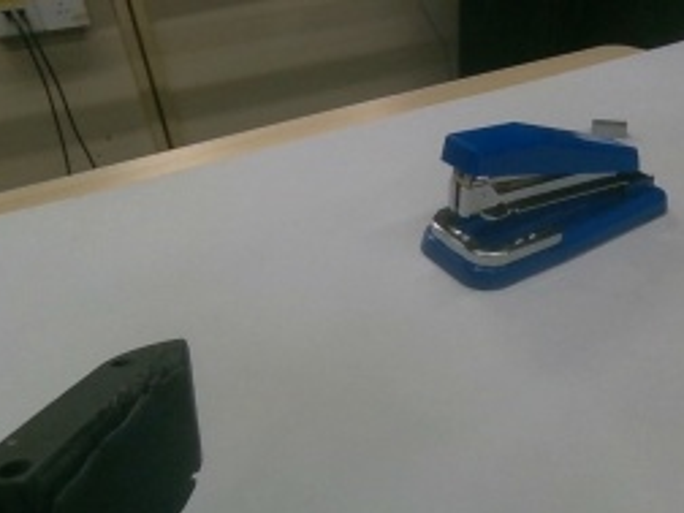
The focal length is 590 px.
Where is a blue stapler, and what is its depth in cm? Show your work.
Location: (552, 191)
Opposite edges: (425, 233), (624, 146)
Apparent span = sqrt((624 - 425)^2 + (233 - 146)^2) = 217 px
Physical span: about 10.9 cm
Depth = focal length * physical span / apparent span = 590 * 10.9 / 217 = 29.6 cm
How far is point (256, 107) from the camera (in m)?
1.52
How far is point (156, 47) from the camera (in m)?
1.31
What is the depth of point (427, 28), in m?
1.68
